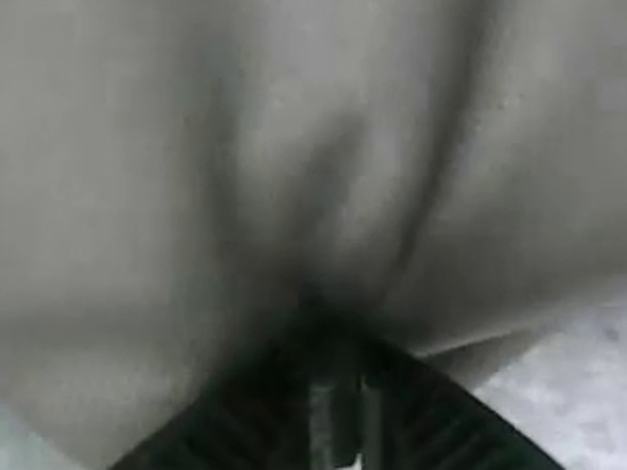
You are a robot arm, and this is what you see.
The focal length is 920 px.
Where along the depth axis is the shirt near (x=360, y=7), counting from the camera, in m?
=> Approx. 0.105 m
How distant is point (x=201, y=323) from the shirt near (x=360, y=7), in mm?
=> Approx. 52 mm
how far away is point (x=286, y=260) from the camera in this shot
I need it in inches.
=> Approx. 5.0 in
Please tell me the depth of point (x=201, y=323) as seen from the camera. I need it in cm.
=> Approx. 13.2 cm
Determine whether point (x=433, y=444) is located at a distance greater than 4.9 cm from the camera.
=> Yep
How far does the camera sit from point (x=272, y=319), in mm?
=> Approx. 131 mm
